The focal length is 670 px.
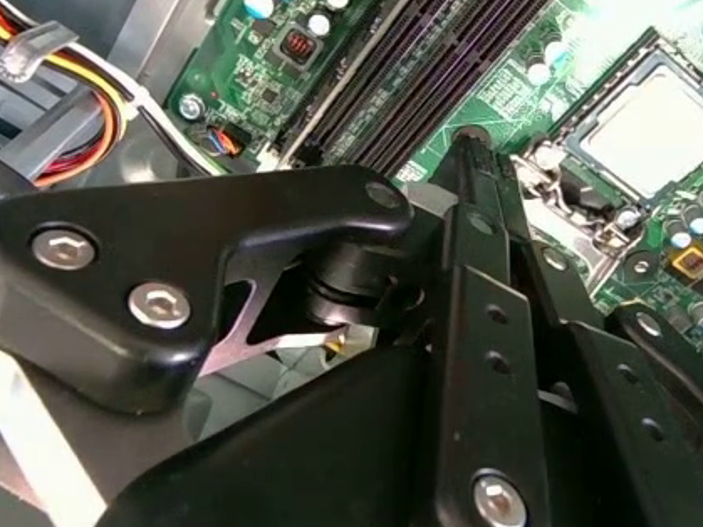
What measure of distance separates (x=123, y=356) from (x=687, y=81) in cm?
16.5

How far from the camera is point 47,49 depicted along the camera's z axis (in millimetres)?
173

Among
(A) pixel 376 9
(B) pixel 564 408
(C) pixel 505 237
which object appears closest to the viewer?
(B) pixel 564 408

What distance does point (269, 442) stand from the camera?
6.9 cm

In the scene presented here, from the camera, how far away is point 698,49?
17.1 cm

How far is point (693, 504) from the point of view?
0.072 metres

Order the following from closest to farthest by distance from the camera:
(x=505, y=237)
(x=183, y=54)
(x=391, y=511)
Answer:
(x=391, y=511) → (x=505, y=237) → (x=183, y=54)

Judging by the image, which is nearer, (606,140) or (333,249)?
(333,249)

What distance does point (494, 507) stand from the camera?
0.064 metres

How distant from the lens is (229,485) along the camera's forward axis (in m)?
0.063

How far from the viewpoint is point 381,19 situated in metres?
0.157

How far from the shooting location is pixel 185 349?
2.88 inches

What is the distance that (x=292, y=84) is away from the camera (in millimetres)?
196

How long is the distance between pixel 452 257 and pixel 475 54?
0.304ft

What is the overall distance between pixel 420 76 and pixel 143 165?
10.7 cm

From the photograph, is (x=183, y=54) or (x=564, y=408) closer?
(x=564, y=408)

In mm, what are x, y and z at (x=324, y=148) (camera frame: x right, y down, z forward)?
(-8, -35, 201)

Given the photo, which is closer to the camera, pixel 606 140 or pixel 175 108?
pixel 606 140

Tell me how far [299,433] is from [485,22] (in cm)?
13.6

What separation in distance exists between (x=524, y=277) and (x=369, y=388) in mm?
49

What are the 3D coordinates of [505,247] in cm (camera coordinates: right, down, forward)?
(2.7, -0.3, 11.6)

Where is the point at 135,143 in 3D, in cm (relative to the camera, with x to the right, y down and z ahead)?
(-7.2, -4.1, 23.0)
